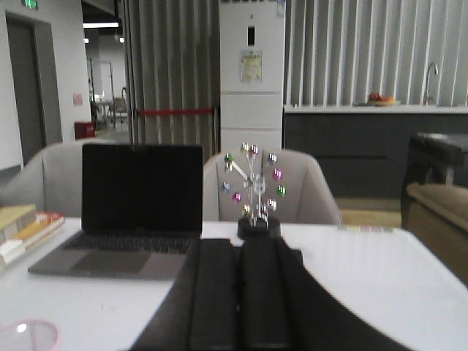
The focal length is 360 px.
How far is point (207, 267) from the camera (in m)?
0.098
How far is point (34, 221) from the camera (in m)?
0.858
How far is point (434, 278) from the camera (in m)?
0.677
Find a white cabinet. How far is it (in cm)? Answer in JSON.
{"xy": [252, 44], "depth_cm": 328.6}
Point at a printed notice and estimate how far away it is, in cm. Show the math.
Location: (252, 66)
Edge pixels: (251, 49), (251, 81)
Apparent span = 81 − 49 = 32 px
True span ≈ 28.5 cm
Depth = focal length × true span ÷ apparent span = 360 × 28.5 ÷ 32 = 320.6 cm
